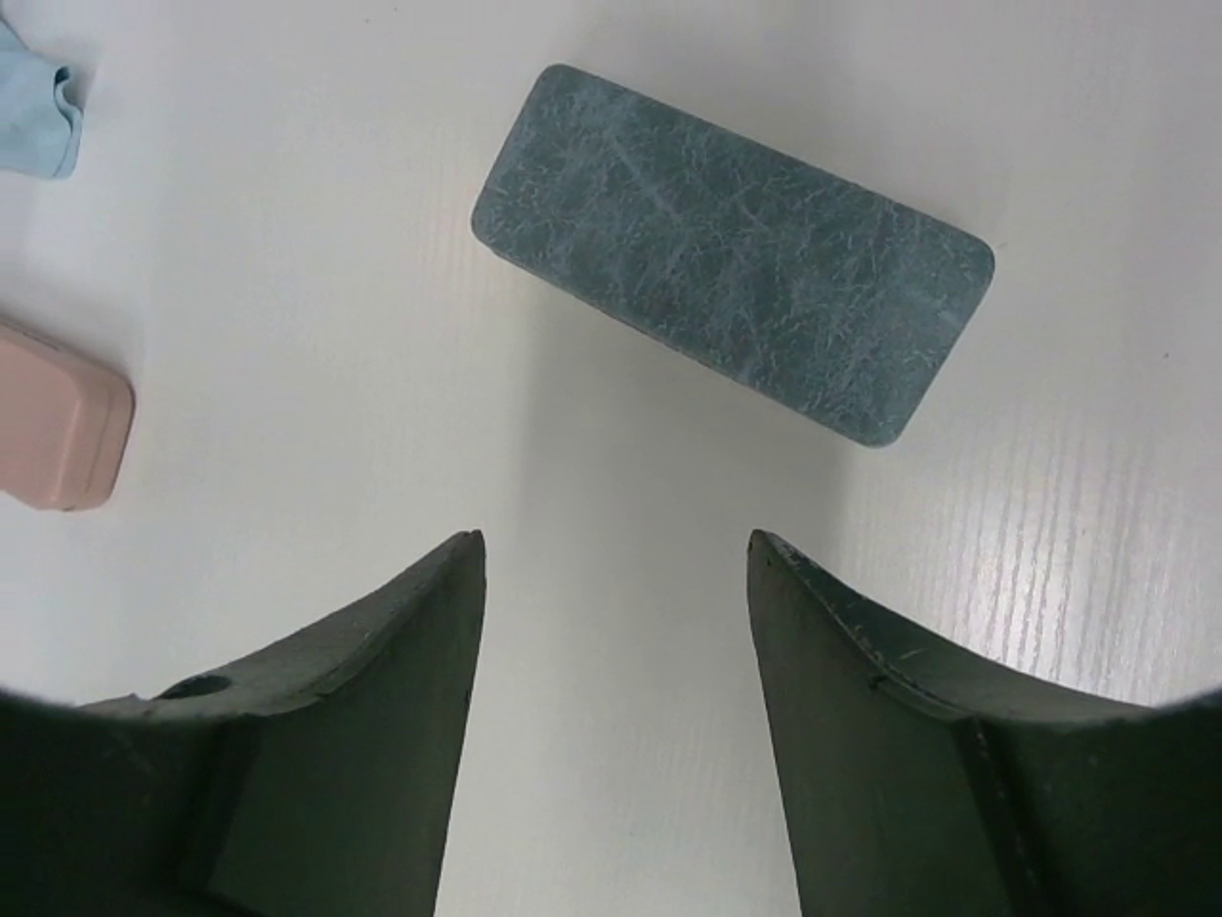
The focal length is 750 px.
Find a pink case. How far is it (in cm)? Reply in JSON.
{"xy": [65, 409], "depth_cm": 34.0}
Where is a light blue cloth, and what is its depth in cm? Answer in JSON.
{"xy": [41, 123], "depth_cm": 36.7}
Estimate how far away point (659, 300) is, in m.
0.234
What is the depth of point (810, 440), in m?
0.251
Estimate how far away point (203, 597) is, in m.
0.344
